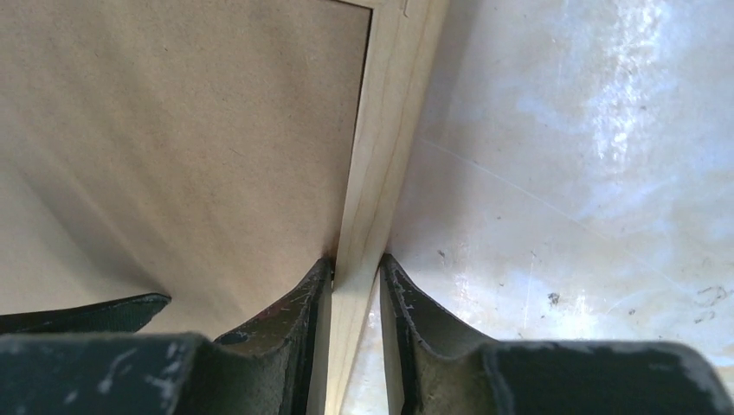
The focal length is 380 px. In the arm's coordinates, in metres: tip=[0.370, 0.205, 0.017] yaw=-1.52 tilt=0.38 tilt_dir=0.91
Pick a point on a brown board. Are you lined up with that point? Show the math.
Brown board: at (179, 101)
Going straight down, the gripper lands at: (357, 261)
Error right in the image ≈ -0.055 m
Error up in the image ≈ 0.063 m
Image right, in the arm's axes = (cos(yaw), sin(yaw)) = (cos(-1.52), sin(-1.52)) = (0.051, -0.999)
Image up, in the arm's axes = (-sin(yaw), cos(yaw)) = (0.999, 0.051)
Move = error right × image right + error up × image up = -0.055 × (0.051, -0.999) + 0.063 × (0.999, 0.051) = (0.060, 0.058) m
New position = tip + move = (0.370, 0.205) + (0.060, 0.058) = (0.430, 0.263) m
Length of the move = √(0.060² + 0.058²) = 0.083 m
Lined up (within 0.02 m)? 0.083 ≥ 0.02, so no
